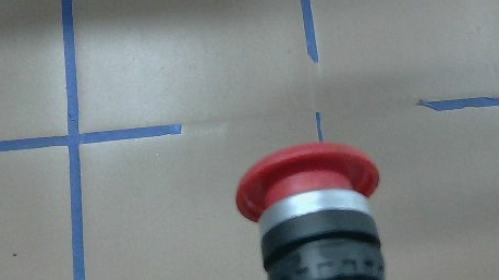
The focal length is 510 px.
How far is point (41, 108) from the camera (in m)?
0.486
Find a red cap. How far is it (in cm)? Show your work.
Position in the image: (304, 168)
Edge pixels: (237, 192), (372, 161)
Size in the image = sqrt((372 - 237)**2 + (192 - 161)**2) = 139 px
Physical size ~ 3.9 cm
Depth = focal length * physical size / size in the image = 510 * 3.9 / 139 = 14.3 cm
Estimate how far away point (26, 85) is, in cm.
48.9
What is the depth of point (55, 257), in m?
0.462
